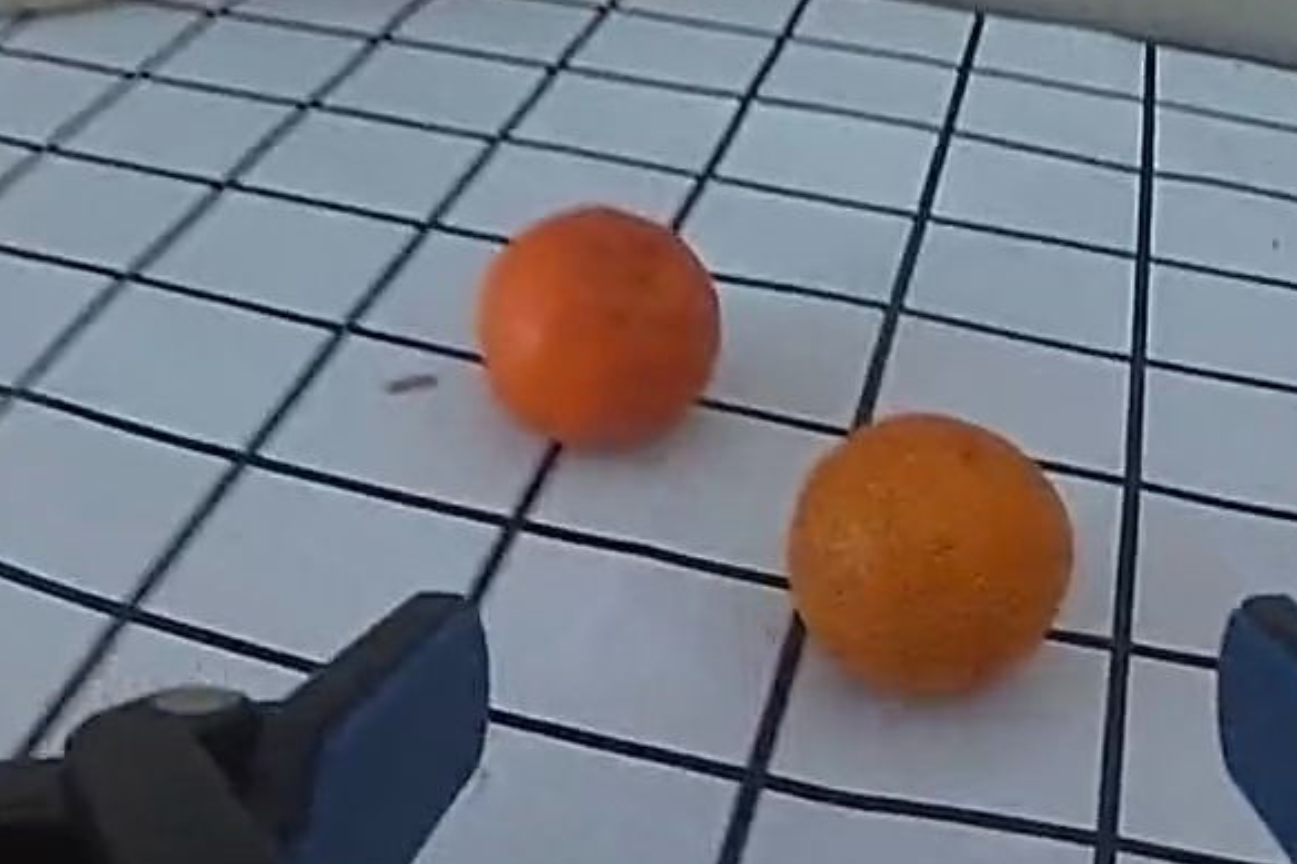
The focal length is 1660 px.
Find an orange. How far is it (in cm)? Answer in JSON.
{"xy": [929, 545], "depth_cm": 21.8}
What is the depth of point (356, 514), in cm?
25.1
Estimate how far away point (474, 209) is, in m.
0.34
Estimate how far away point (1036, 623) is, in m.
0.22
